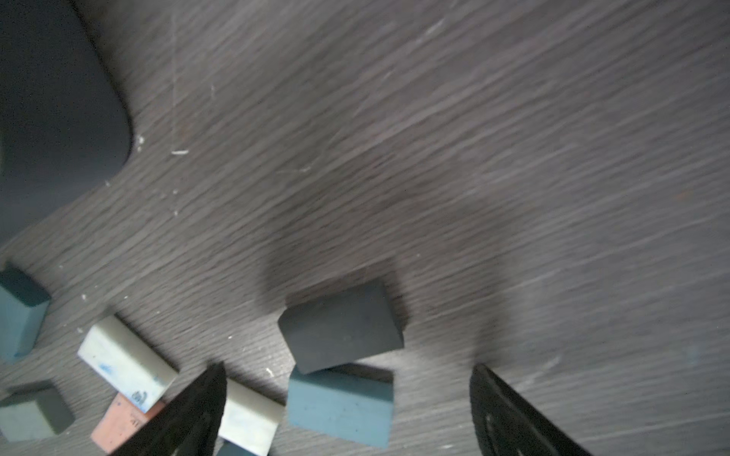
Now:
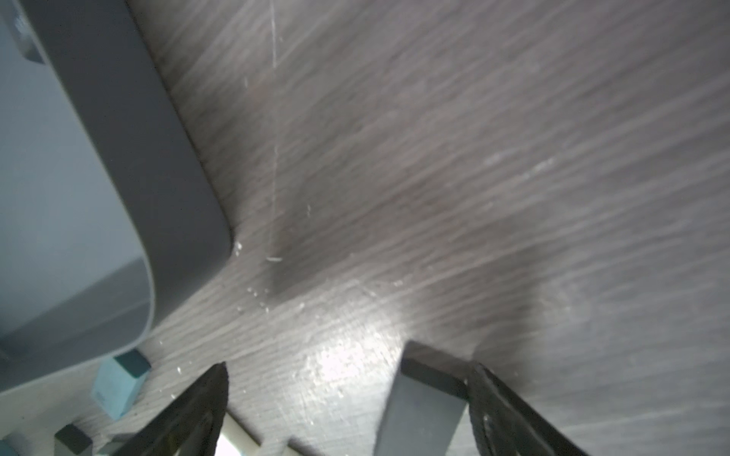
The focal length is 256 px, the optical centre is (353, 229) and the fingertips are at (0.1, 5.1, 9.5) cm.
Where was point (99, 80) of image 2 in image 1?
out of view
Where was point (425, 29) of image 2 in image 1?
out of view
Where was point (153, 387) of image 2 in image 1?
[56, 322]
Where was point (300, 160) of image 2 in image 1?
[200, 31]
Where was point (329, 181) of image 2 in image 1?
[231, 55]
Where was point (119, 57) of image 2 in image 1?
out of view
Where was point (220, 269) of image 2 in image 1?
[120, 169]
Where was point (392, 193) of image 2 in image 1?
[296, 66]
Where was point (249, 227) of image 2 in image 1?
[150, 116]
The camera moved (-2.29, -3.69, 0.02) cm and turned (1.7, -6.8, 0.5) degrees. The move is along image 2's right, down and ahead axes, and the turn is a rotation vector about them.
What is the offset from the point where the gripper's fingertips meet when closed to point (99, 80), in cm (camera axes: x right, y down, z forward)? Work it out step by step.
Match in image 1: out of view, so can't triangulate
Depth ~ 7.7 cm
Right of the camera ~ -7.7 cm
Down from the camera ~ -4.2 cm
From the fingertips = (right, down, depth) - fingertips = (-7.7, -4.2, 7.7) - (0.1, 5.1, 9.5) = (-7.8, -9.3, -1.8) cm
Would the fingertips close on that exact spot? no
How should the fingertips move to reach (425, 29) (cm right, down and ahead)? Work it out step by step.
Match in image 1: out of view, so can't triangulate
Depth ~ 7.6 cm
Right of the camera ~ 2.2 cm
Down from the camera ~ -5.6 cm
From the fingertips = (right, down, depth) - fingertips = (2.2, -5.6, 7.6) - (0.1, 5.1, 9.5) = (2.1, -10.7, -1.9) cm
Would the fingertips close on that exact spot? no
